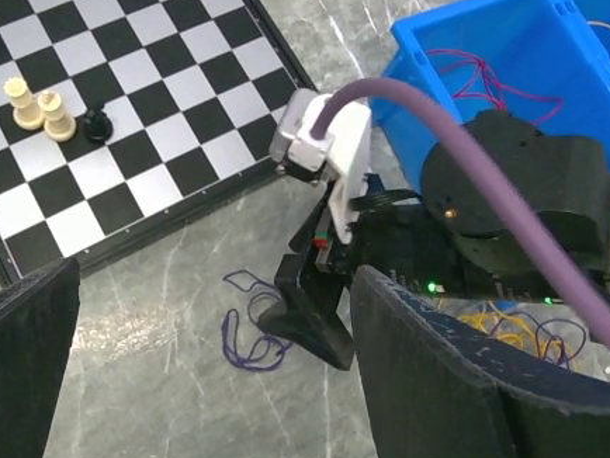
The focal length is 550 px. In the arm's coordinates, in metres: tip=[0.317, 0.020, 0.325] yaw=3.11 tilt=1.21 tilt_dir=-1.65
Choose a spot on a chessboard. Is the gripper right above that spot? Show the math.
Chessboard: at (120, 6)
Going straight down, the gripper lands at: (185, 355)
Gap right in the image ≈ -0.075 m
Gap up in the image ≈ 0.308 m
Image right, in the arm's axes = (cos(yaw), sin(yaw)) = (cos(3.11), sin(3.11)) = (-1.000, 0.032)
Image up, in the arm's axes = (-sin(yaw), cos(yaw)) = (-0.032, -1.000)
Move = gap right × image right + gap up × image up = -0.075 × (-1.000, 0.032) + 0.308 × (-0.032, -1.000) = (0.065, -0.310) m
Goal = tip + move = (0.317, 0.020) + (0.065, -0.310) = (0.382, -0.290) m
Length of the move = √(0.065² + (-0.310)²) = 0.317 m
Lined up (within 0.02 m)? 0.317 ≥ 0.02, so no
